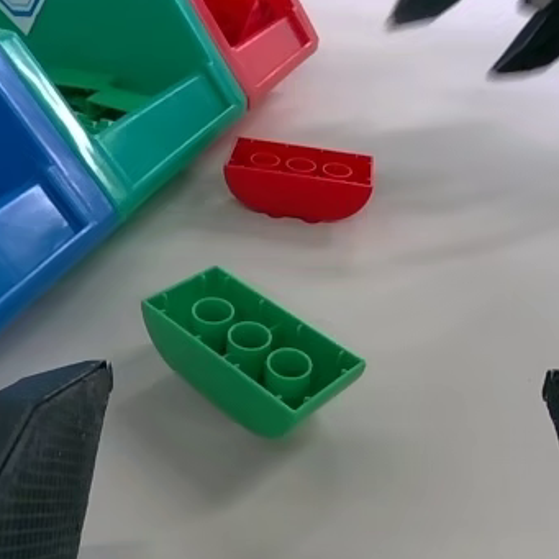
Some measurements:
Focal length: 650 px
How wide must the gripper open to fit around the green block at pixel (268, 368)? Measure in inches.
1.4 in
